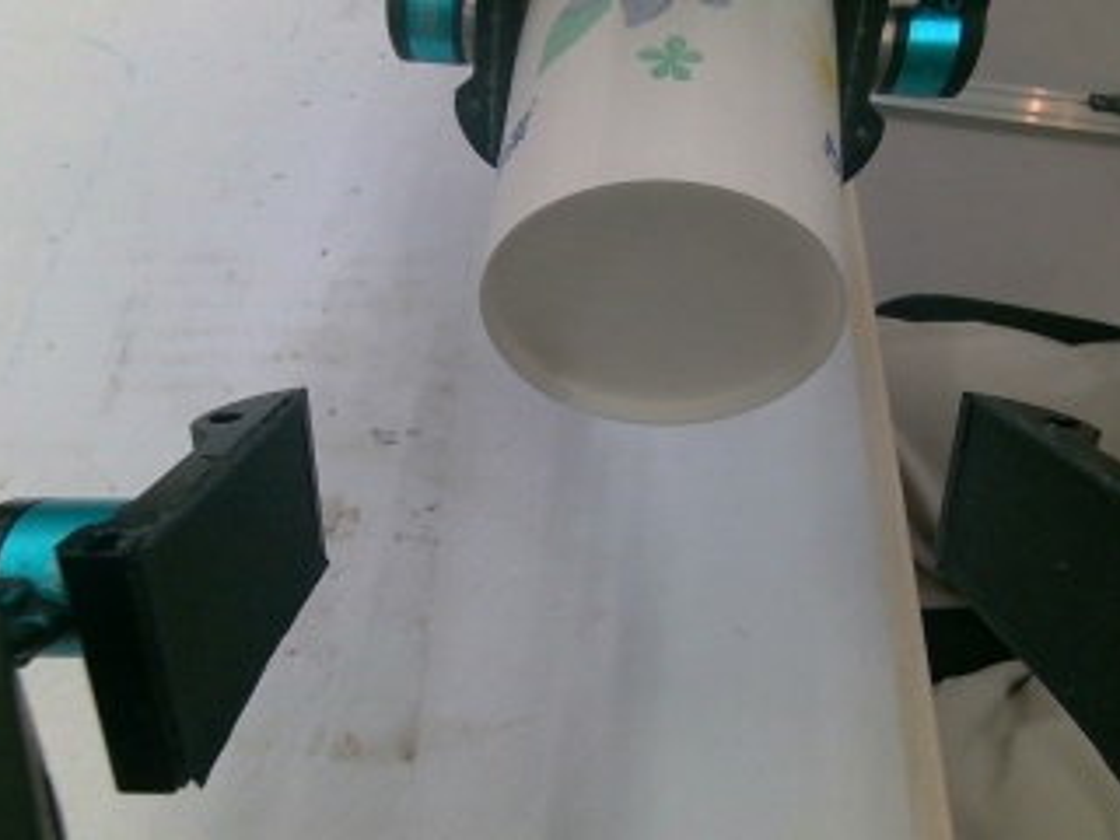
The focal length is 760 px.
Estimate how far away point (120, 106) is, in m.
0.32
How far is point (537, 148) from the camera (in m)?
0.11
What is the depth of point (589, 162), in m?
0.10
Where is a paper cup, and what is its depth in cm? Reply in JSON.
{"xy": [659, 271], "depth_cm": 10.4}
